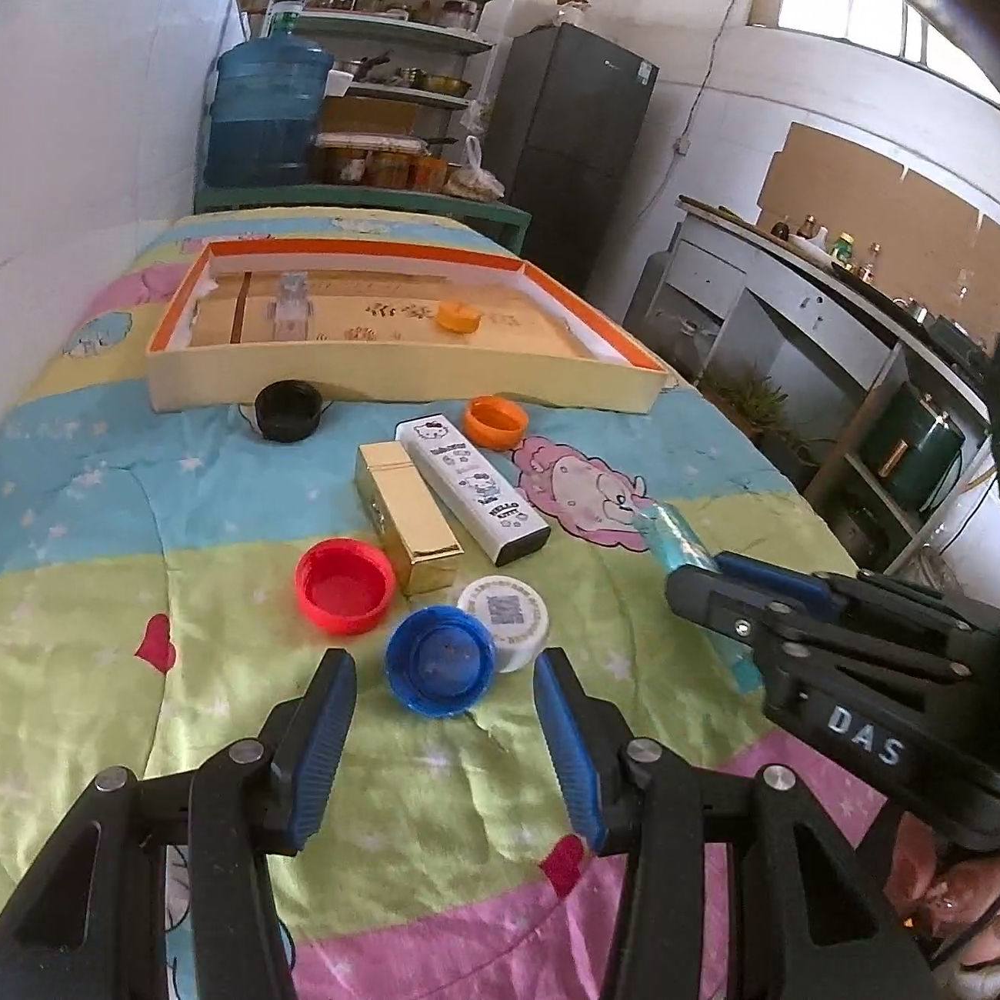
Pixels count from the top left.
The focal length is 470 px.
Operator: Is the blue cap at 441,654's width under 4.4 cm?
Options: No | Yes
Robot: Yes
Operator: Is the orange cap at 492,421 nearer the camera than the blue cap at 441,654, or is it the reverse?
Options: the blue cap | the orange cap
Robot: the blue cap
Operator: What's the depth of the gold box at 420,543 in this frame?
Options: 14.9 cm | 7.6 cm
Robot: 14.9 cm
